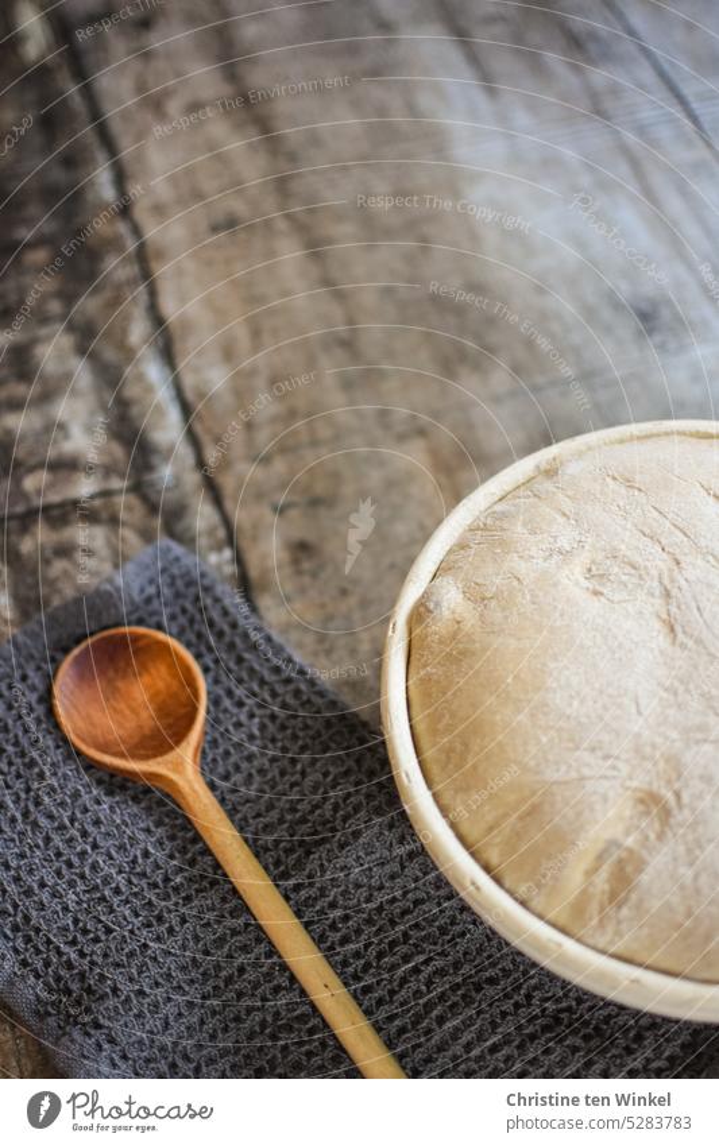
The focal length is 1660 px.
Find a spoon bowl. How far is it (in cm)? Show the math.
Position in the image: (131, 700)
Edge pixels: (58, 672), (204, 726)
Span in pixels = sqrt((204 - 58)**2 + (726 - 672)**2) = 156 px
Actual span ~ 6.3 cm
Distance from the camera = focal length * actual span / span in pixels = 1660 * 6.3 / 156 = 67.0 cm
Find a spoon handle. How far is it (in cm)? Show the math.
Position in the image: (286, 932)
Edge pixels: (184, 784), (386, 1075)
Span in pixels = sqrt((386 - 184)**2 + (1075 - 784)**2) = 354 px
Actual span ~ 13.3 cm
Distance from the camera = focal length * actual span / span in pixels = 1660 * 13.3 / 354 = 62.4 cm
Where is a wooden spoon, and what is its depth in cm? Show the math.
Position in the image: (162, 749)
Edge pixels: (89, 639), (385, 1076)
Span in pixels = sqrt((385 - 89)**2 + (1076 - 639)**2) = 528 px
Actual span ~ 21.0 cm
Distance from the camera = focal length * actual span / span in pixels = 1660 * 21.0 / 528 = 66.0 cm
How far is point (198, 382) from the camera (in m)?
0.800
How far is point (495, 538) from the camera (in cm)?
59.3
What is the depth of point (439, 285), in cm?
80.7
